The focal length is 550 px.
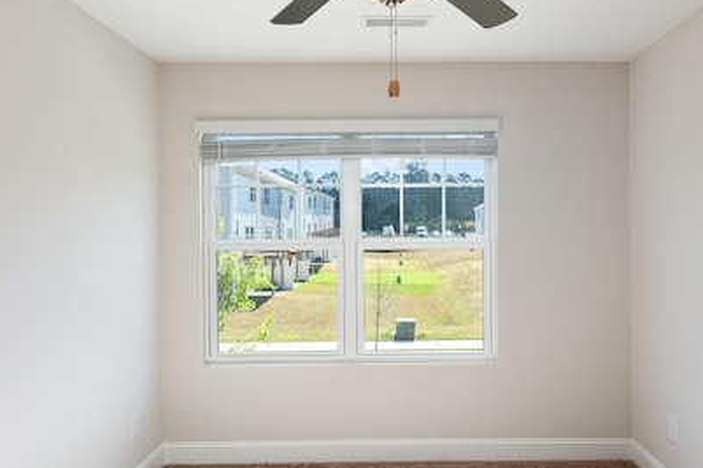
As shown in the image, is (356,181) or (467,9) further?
(356,181)

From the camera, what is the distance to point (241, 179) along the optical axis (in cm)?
355

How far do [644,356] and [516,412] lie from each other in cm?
83

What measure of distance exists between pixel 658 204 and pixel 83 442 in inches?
124

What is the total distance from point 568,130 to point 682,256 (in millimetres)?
1036

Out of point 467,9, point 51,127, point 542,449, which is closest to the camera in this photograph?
point 467,9

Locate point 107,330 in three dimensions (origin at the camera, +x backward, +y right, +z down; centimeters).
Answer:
(-286, -121, 48)

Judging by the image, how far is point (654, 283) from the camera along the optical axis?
293cm

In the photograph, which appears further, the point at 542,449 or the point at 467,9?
the point at 542,449

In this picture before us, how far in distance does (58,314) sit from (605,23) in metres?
2.88

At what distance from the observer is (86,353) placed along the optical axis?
105 inches

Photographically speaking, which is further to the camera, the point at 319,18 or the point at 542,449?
the point at 542,449

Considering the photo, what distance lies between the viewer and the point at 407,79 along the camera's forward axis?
3.36 m

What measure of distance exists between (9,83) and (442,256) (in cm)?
237

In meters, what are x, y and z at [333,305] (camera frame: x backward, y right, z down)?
(-3.52, -0.10, 0.46)

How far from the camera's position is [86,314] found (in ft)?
8.79

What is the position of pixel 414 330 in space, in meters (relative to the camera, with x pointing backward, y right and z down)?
(-3.48, 0.42, 0.62)

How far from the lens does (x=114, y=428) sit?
2.93 meters

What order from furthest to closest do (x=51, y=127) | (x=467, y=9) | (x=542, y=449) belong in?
(x=542, y=449) → (x=51, y=127) → (x=467, y=9)

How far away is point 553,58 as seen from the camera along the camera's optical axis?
3181mm

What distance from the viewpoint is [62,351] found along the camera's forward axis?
8.17 ft

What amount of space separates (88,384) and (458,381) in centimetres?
201

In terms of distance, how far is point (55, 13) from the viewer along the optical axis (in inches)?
97.2
